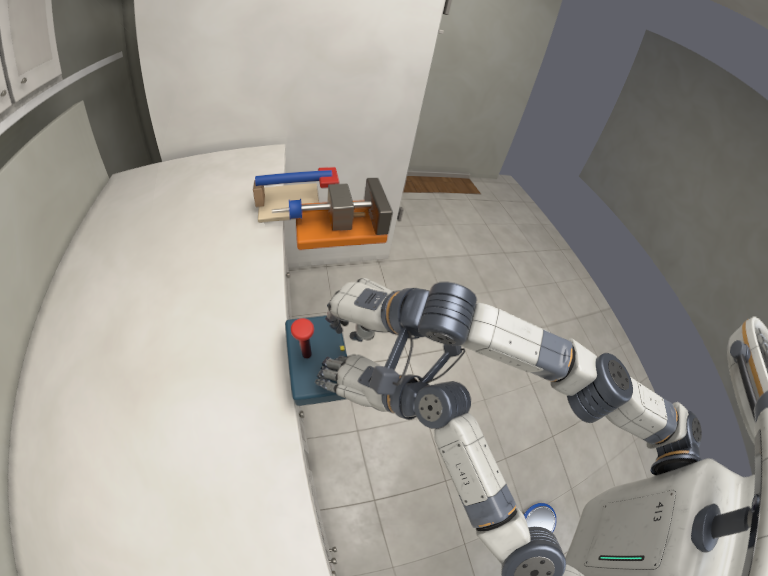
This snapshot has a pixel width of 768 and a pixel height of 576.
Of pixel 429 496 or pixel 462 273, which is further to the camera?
pixel 462 273

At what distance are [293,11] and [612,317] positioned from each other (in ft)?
9.837

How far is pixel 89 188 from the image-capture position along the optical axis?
79.7cm

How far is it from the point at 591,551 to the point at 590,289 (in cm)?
249.9

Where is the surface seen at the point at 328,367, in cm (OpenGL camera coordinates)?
(-9.6, -13.8, -50.4)

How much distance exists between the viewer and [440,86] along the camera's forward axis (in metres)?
2.169

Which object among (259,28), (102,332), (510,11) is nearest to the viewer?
(102,332)

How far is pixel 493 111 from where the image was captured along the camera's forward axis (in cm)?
244.4

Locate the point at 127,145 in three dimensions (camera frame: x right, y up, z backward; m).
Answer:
(-1.946, 1.081, -1.516)

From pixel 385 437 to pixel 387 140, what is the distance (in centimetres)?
147.3

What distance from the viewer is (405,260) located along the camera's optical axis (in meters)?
2.125

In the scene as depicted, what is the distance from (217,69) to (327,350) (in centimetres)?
120.1

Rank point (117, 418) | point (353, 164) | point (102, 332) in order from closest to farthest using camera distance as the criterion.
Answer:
point (117, 418) → point (102, 332) → point (353, 164)

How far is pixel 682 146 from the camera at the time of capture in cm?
206.3

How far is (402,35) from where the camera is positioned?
95.5 centimetres

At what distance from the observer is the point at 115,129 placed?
131.0 centimetres

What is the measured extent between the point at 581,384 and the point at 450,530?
1289 millimetres

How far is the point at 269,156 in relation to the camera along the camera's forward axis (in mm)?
1125

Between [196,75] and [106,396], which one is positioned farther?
[196,75]

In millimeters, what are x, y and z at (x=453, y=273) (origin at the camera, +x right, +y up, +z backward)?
(497, 104, -2115)

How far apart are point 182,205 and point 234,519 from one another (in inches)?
38.34

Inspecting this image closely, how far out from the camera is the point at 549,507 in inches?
45.02

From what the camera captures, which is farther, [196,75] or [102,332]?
[196,75]
